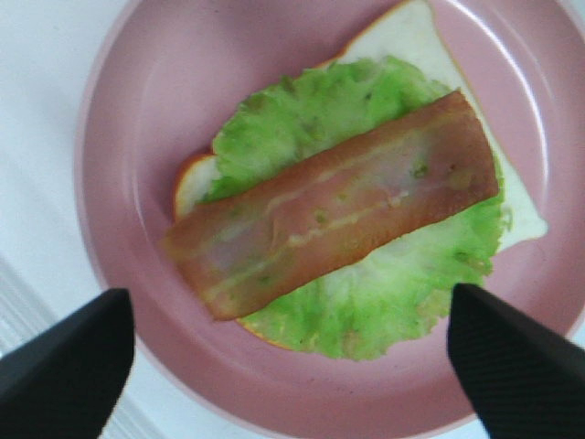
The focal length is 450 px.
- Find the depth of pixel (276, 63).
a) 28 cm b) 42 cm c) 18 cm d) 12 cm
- c) 18 cm
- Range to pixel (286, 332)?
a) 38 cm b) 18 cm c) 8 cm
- b) 18 cm
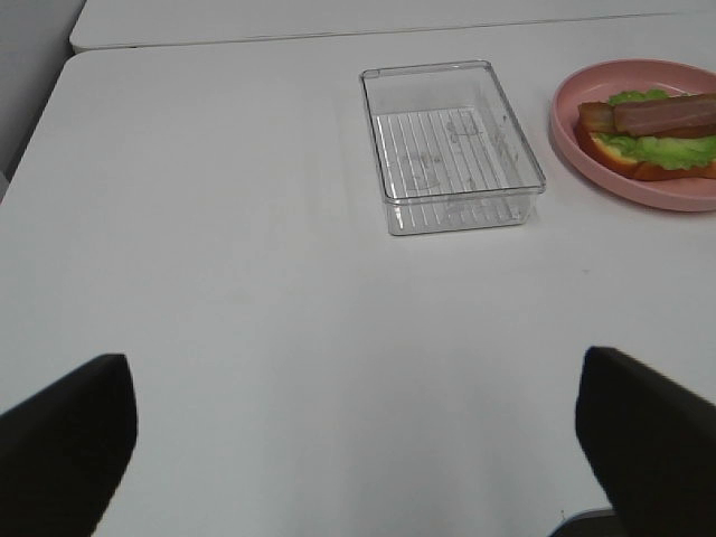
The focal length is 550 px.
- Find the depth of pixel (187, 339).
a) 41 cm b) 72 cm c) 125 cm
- a) 41 cm
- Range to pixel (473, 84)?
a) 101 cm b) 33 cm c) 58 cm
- c) 58 cm
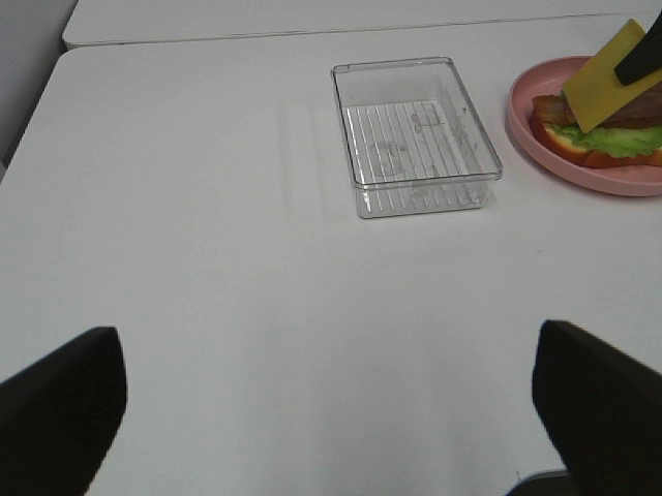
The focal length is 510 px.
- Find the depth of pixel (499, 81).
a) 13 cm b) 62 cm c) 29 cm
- b) 62 cm
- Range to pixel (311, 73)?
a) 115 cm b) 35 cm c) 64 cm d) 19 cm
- c) 64 cm
